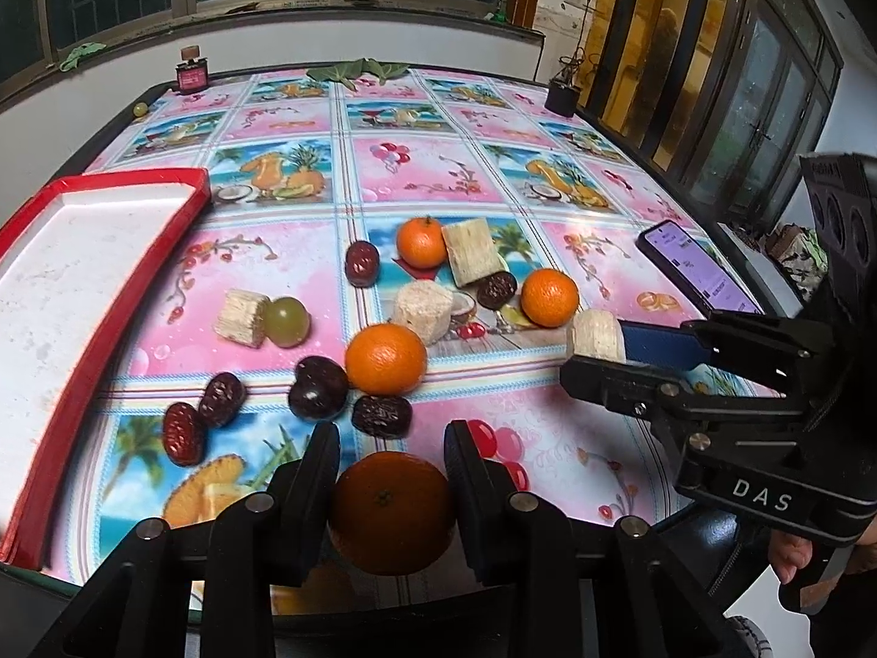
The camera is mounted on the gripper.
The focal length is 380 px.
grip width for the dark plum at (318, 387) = 2.4 centimeters
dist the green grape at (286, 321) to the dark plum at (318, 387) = 4.2 centimeters
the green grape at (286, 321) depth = 17.9 centimeters
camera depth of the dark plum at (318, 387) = 15.6 centimeters
